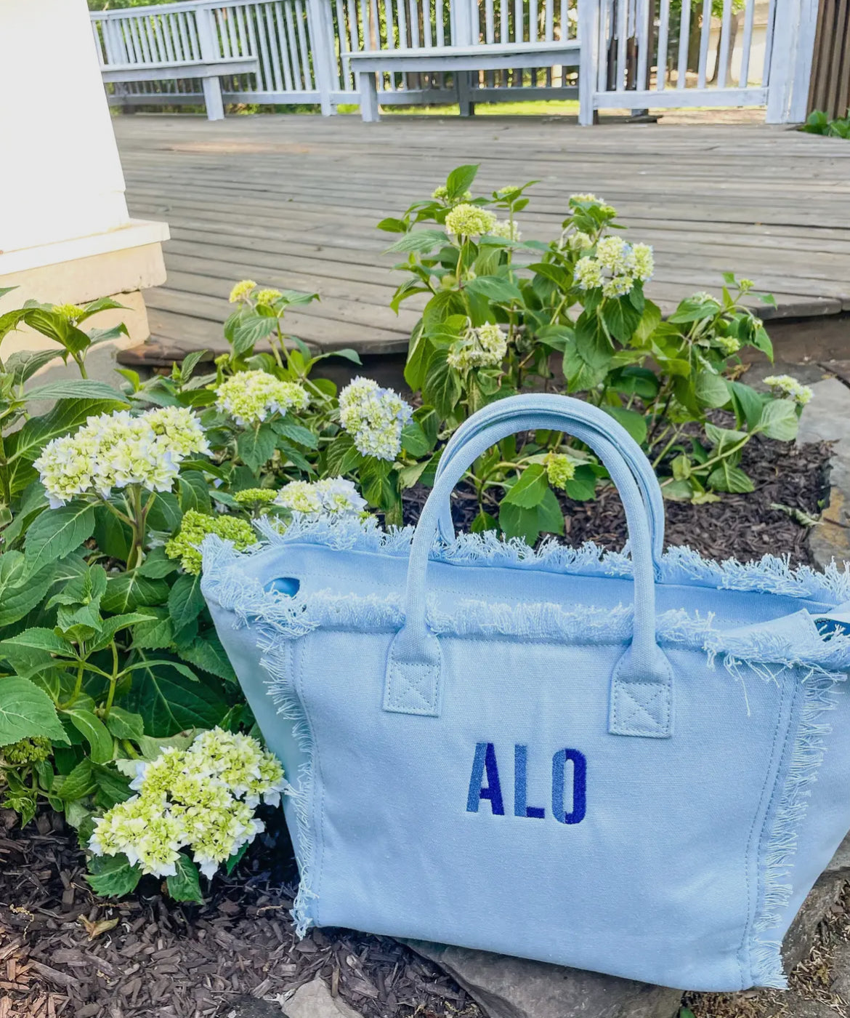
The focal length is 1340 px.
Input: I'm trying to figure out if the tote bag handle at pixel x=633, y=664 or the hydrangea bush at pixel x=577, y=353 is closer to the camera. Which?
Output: tote bag handle
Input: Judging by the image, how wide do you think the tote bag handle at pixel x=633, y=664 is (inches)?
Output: 8.9
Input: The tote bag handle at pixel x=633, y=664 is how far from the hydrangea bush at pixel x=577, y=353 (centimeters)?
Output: 52.6
